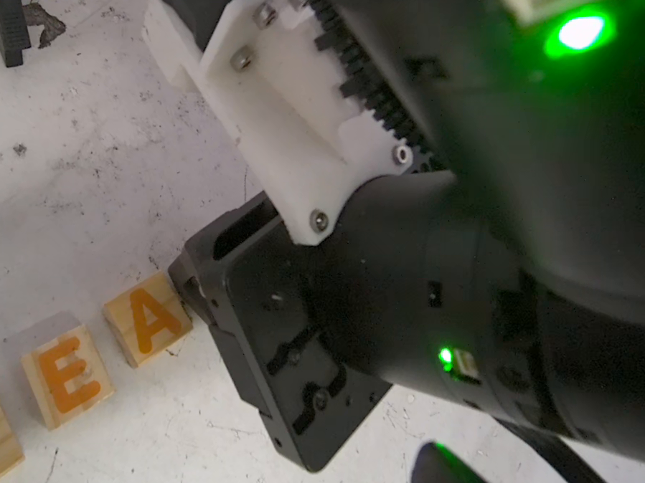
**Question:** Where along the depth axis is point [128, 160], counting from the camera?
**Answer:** The depth is 23.2cm.

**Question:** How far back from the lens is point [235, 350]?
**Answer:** Maybe 14.0cm.

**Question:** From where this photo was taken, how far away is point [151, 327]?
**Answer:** Point [151, 327] sits about 20.4cm away.

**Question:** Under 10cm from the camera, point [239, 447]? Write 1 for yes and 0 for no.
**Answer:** 0

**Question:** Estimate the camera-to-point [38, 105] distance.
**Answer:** Estimated at 21.3cm.

